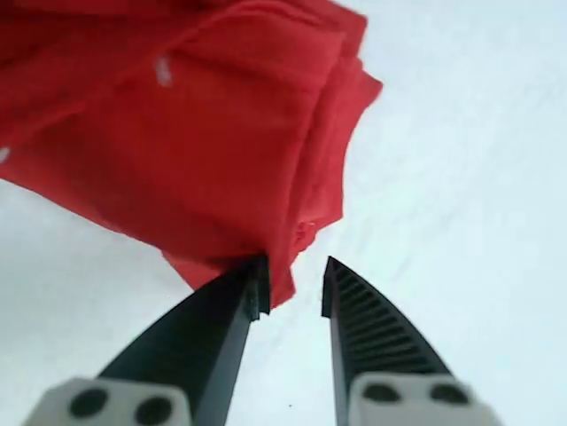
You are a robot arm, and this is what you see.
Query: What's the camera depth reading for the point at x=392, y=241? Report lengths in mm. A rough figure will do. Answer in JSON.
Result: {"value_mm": 176}
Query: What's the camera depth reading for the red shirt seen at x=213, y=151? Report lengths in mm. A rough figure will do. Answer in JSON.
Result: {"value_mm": 135}
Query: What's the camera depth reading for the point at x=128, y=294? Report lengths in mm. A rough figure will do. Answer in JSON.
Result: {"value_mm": 157}
